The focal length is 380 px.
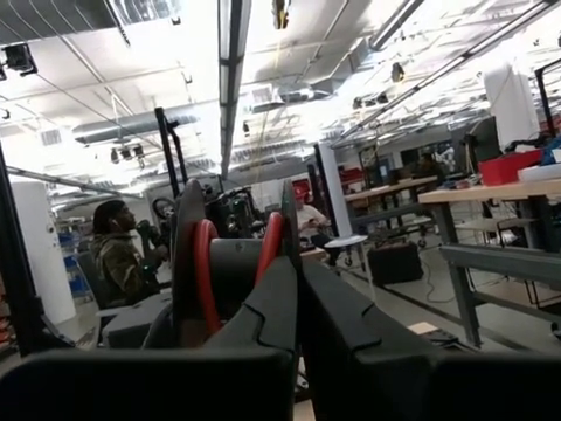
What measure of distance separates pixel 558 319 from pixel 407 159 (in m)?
4.161

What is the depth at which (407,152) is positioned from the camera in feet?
18.103

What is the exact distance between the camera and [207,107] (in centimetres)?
509.8

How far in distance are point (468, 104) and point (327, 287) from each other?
6.275 m

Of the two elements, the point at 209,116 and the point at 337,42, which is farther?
the point at 209,116

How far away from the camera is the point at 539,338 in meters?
2.246

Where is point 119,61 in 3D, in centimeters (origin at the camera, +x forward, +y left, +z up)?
(370.6, 162.9, 151.1)

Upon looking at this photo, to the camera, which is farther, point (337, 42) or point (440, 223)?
point (337, 42)

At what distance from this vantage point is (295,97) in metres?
5.346

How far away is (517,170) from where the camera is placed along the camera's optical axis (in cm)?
151.7

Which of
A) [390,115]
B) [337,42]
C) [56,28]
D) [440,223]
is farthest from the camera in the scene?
[390,115]

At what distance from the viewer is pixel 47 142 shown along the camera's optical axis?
472.7cm

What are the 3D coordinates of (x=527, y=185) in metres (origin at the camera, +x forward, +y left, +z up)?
(1.370, -0.871, 0.090)

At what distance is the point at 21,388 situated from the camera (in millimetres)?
33

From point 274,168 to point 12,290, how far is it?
4.895 meters

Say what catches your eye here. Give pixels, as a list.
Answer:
- red-edged ring (227,275)
- person (122,263)

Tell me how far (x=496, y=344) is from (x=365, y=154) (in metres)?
3.635

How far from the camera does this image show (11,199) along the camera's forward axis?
623 millimetres
